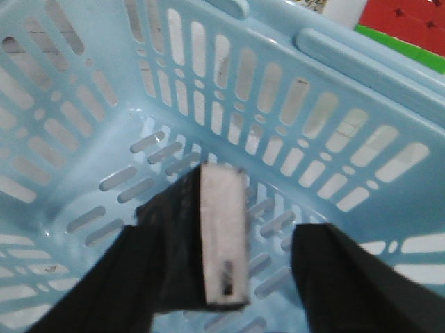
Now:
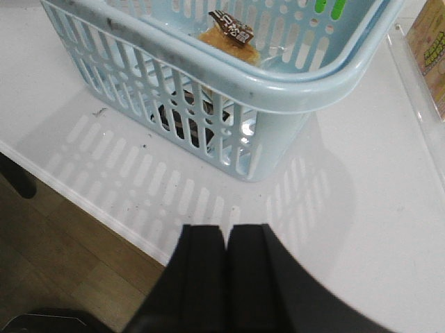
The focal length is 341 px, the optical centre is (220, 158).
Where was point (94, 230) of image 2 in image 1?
hidden
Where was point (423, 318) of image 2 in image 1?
out of view
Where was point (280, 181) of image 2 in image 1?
out of view
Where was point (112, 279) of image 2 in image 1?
hidden
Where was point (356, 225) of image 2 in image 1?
out of view
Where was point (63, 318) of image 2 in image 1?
out of view
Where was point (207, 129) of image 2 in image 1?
out of view
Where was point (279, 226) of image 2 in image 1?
out of view
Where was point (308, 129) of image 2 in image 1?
hidden
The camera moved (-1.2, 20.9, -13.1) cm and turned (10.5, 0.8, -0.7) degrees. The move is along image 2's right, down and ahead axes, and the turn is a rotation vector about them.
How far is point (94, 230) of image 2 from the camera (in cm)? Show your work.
In image 1: hidden, so can't triangulate
Estimated depth ≈ 117.8 cm
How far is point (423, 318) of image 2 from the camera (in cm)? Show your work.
In image 1: out of view, so can't triangulate
Estimated depth ≈ 31.5 cm
